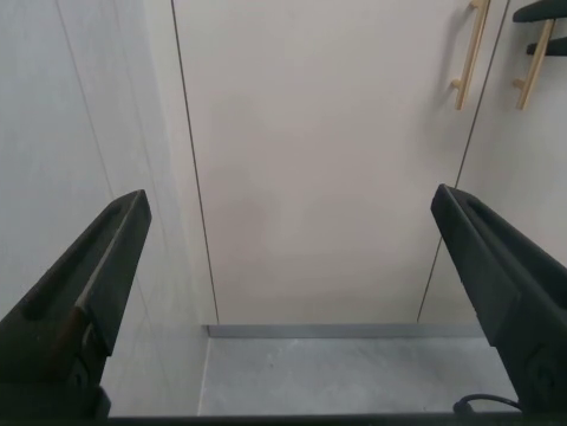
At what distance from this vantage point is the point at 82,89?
368 mm

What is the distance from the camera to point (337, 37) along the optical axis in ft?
1.88

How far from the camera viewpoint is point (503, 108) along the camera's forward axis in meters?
0.65

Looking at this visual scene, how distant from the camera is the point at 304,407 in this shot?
75.7 cm

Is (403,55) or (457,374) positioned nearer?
(403,55)

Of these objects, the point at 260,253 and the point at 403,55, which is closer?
the point at 403,55

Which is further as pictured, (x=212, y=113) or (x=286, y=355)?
(x=286, y=355)

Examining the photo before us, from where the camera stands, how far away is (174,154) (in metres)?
0.66

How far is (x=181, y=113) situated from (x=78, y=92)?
262 millimetres

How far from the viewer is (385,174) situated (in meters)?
0.70

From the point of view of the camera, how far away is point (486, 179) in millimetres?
722

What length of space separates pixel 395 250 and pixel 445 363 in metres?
0.28

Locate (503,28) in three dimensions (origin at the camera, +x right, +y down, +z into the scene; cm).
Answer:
(32.6, -27.2, 58.5)

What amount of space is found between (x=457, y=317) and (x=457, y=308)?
1.47 inches

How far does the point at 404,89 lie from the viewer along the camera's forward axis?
0.62 m

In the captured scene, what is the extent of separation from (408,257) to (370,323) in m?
0.22

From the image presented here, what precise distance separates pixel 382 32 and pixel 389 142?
0.18 metres

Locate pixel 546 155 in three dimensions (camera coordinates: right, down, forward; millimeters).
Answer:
(473, -103, 712)

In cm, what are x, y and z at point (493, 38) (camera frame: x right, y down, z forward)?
(31.5, -26.2, 59.3)

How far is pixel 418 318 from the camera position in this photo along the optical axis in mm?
937

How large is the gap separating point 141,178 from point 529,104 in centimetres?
62.9
